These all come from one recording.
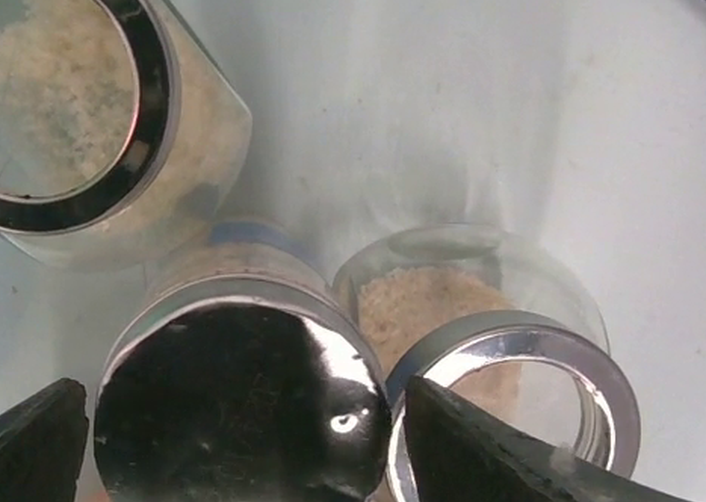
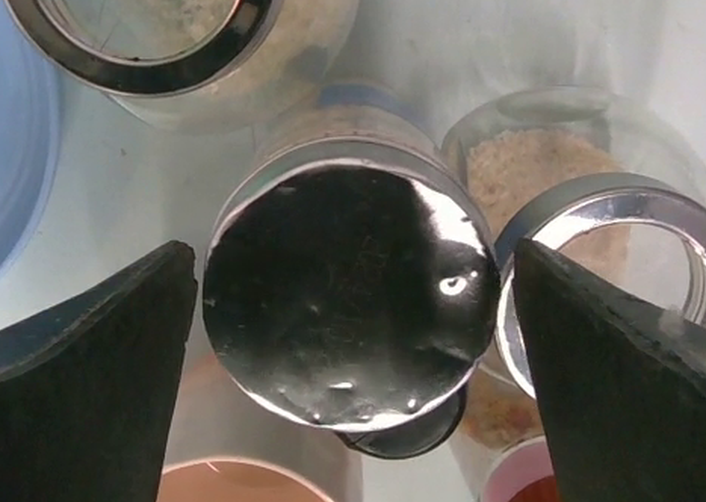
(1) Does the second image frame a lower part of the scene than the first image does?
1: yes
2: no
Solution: 1: yes
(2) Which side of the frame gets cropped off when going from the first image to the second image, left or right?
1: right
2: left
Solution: 1: right
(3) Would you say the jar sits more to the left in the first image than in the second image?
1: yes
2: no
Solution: 1: yes
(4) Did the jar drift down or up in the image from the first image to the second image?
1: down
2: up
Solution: 2: up
